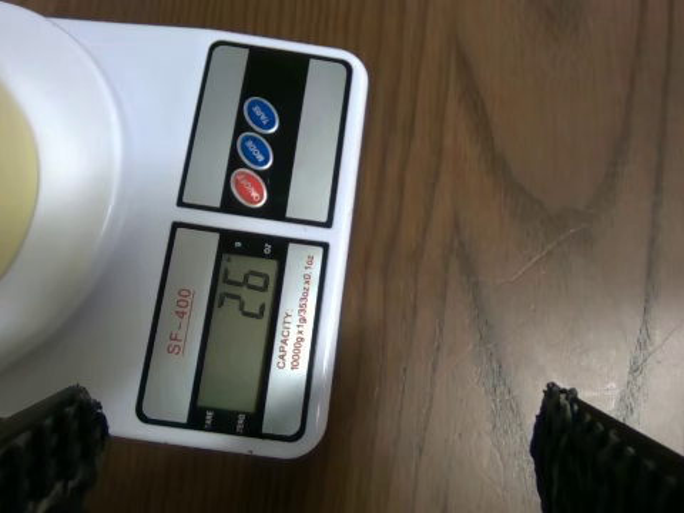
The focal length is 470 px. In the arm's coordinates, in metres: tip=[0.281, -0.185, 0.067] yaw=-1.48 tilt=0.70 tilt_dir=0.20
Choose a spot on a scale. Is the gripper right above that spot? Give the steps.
Scale: at (163, 304)
Going straight down, the gripper lands at: (338, 399)
Error right in the picture ≈ -0.058 m
Error up in the picture ≈ 0.031 m
Picture right, in the arm's axes = (cos(yaw), sin(yaw)) = (cos(-1.48), sin(-1.48)) = (0.091, -0.996)
Picture up, in the arm's axes = (-sin(yaw), cos(yaw)) = (0.996, 0.091)
Move = error right × picture right + error up × picture up = -0.058 × (0.091, -0.996) + 0.031 × (0.996, 0.091) = (0.026, 0.061) m
Goal = tip + move = (0.281, -0.185) + (0.026, 0.061) = (0.307, -0.124) m
Length of the move = √(0.026² + 0.061²) = 0.066 m
Lined up (within 0.02 m)? 0.066 ≥ 0.02, so no
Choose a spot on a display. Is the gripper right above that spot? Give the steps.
Display: at (248, 272)
Going straight down, the gripper lands at: (338, 399)
Error right in the picture ≈ -0.030 m
Error up in the picture ≈ 0.043 m
Picture right, in the arm's axes = (cos(yaw), sin(yaw)) = (cos(-1.48), sin(-1.48)) = (0.091, -0.996)
Picture up, in the arm's axes = (-sin(yaw), cos(yaw)) = (0.996, 0.091)
Move = error right × picture right + error up × picture up = -0.030 × (0.091, -0.996) + 0.043 × (0.996, 0.091) = (0.040, 0.034) m
Goal = tip + move = (0.281, -0.185) + (0.040, 0.034) = (0.321, -0.151) m
Length of the move = √(0.040² + 0.034²) = 0.052 m
Lined up (within 0.02 m)? 0.052 ≥ 0.02, so no
